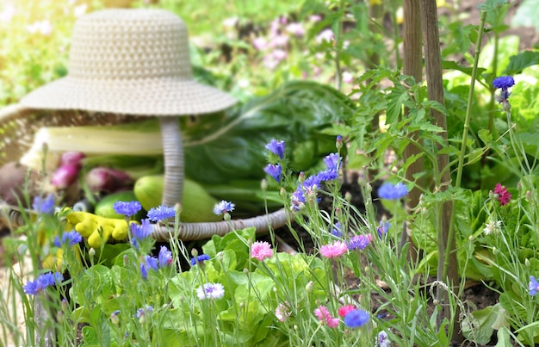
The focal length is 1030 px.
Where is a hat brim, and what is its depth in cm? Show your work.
Location: (130, 96)
Edges: (25, 96), (235, 100)
Apparent size = √((235 − 25)² + (100 − 96)²) = 210 px
True size ≈ 34.8 cm
Depth = focal length × true size ÷ apparent size = 1030 × 34.8 ÷ 210 = 170.7 cm
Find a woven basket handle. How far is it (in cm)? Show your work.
Location: (172, 161)
Edges: (170, 117), (173, 206)
Apparent size = √((173 − 170)² + (206 − 117)²) = 89 px
True size ≈ 13.8 cm
Depth = focal length × true size ÷ apparent size = 1030 × 13.8 ÷ 89 = 159.7 cm
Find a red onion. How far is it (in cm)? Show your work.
Location: (108, 179)
Edges: (85, 178), (133, 181)
Apparent size = √((133 − 85)² + (181 − 178)²) = 48 px
True size ≈ 7.9 cm
Depth = focal length × true size ÷ apparent size = 1030 × 7.9 ÷ 48 = 169.5 cm
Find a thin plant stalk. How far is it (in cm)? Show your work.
Location: (464, 139)
Edges: (443, 276), (482, 10)
Apparent size = √((482 − 443)² + (276 − 10)²) = 269 px
True size ≈ 32.3 cm
Depth = focal length × true size ÷ apparent size = 1030 × 32.3 ÷ 269 = 123.7 cm
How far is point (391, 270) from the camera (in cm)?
116.1
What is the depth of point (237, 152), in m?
1.838
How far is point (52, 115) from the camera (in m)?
1.904
